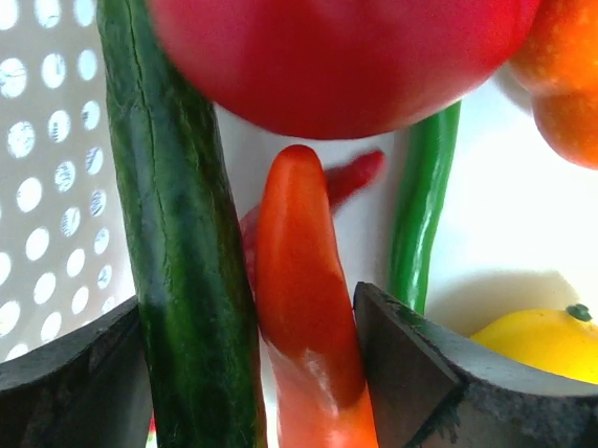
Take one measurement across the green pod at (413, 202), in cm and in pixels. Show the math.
Real size ~ 1.6 cm
Endpoints: (395, 199), (442, 208)
Apparent size = sqrt((442 - 395)**2 + (208 - 199)**2) = 48 px
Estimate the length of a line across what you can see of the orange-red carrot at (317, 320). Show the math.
Real size ~ 2.4 cm
Endpoints: (262, 333), (352, 312)
Apparent size = sqrt((352 - 262)**2 + (333 - 312)**2) = 92 px
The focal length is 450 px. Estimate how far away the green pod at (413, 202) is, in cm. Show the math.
Depth = focal length * real size / apparent size = 450 * 1.6 / 48 = 15.0 cm
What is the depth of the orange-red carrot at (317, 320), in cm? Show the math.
Depth = focal length * real size / apparent size = 450 * 2.4 / 92 = 11.7 cm
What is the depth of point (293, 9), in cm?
7.5
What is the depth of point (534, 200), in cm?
14.6
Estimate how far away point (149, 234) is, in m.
0.102
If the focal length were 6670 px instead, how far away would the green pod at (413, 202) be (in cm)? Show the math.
Depth = focal length * real size / apparent size = 6670 * 1.6 / 48 = 222.3 cm
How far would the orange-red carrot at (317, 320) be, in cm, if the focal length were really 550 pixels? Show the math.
Depth = focal length * real size / apparent size = 550 * 2.4 / 92 = 14.3 cm
